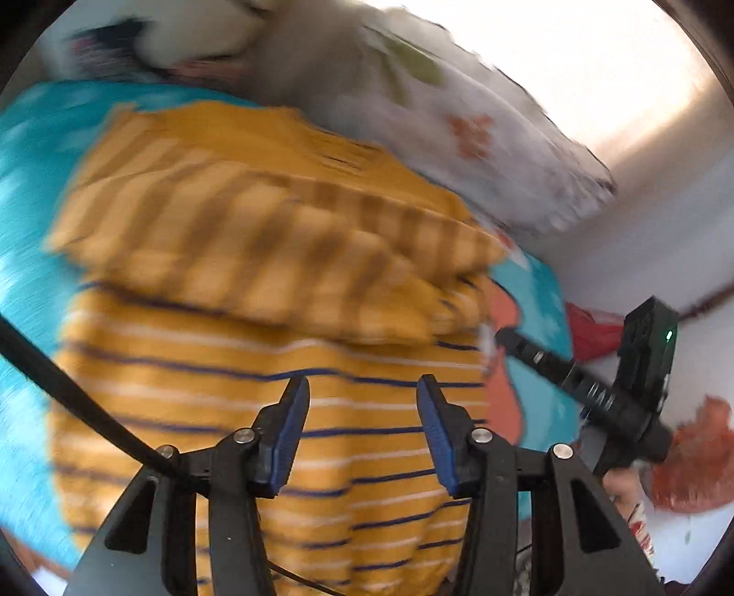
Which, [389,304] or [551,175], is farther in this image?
[551,175]

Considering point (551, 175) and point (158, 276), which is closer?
point (158, 276)

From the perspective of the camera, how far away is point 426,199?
1.033 feet

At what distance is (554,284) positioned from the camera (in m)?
0.564

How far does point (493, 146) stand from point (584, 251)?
1.320 feet

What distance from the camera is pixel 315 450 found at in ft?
0.512

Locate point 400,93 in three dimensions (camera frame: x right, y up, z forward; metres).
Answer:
(0.043, 0.253, 0.262)

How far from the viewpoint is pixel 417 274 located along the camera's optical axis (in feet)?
0.806

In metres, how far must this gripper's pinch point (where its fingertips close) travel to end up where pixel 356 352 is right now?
0.091

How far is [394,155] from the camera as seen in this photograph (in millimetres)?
356

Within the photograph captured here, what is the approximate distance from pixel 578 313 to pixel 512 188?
22.22 inches

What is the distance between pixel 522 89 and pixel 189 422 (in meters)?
0.501

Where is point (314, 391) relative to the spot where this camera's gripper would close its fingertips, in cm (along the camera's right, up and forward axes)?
(-3.1, -1.9, 4.2)

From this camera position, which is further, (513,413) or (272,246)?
(513,413)

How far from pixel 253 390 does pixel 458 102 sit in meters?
0.361

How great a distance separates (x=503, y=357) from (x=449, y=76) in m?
0.361

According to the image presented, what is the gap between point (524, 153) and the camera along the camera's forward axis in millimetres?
308

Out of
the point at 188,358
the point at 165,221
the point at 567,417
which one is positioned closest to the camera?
the point at 165,221

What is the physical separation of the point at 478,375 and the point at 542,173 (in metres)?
0.319

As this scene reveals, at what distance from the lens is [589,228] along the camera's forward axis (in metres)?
0.434

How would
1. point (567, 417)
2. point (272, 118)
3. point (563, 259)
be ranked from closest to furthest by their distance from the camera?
point (272, 118)
point (567, 417)
point (563, 259)

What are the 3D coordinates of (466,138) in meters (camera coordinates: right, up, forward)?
(0.133, 0.219, 0.299)

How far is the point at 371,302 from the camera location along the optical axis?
22.1 cm

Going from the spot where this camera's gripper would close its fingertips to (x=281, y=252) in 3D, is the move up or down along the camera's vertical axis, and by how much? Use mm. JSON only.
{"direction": "up", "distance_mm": 70}

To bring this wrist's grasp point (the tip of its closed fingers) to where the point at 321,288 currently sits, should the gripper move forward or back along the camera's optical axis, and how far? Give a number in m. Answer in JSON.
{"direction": "forward", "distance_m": 0.066}

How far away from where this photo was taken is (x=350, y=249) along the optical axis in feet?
0.661

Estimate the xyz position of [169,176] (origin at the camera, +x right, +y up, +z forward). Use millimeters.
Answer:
(-121, 82, 131)
